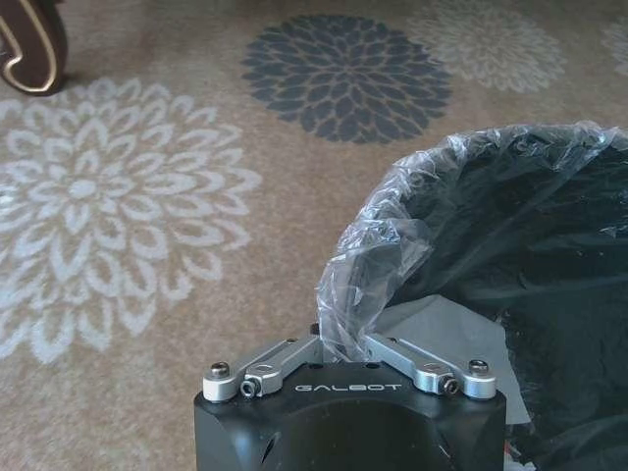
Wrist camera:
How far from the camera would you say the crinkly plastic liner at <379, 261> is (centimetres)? About 16.6 cm.
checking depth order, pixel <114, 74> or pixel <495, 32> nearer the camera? That would be pixel <114, 74>.
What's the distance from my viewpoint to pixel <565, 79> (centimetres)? Close to 76.1 cm.
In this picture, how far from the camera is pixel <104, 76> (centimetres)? Roughly 61.4 cm.
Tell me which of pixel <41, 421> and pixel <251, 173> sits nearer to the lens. Should be pixel <41, 421>.
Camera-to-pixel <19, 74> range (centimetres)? Close to 54.6 cm.
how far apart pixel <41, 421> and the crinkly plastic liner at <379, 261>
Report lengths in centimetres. I get 37.6 cm.
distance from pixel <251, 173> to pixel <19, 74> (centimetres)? That's roughly 36.1 cm.
